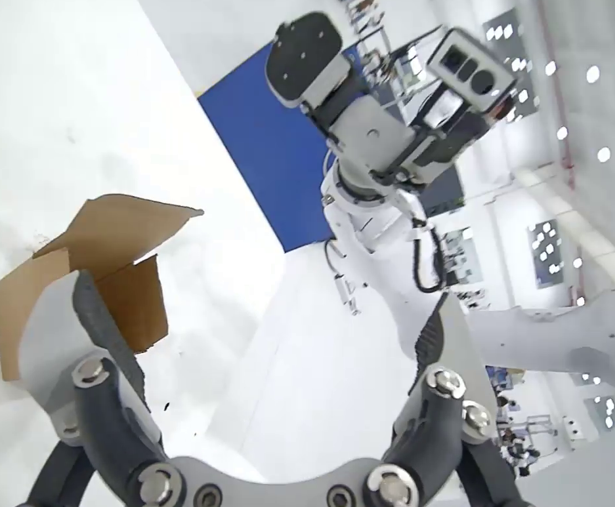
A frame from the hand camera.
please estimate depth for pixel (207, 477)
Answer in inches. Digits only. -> 2.2
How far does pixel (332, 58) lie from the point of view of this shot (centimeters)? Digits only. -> 23.5
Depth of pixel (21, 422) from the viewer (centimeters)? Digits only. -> 20.7
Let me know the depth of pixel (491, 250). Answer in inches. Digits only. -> 262.7
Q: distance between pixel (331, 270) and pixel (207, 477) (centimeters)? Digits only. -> 283.8
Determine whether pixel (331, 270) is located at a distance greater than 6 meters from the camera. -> no
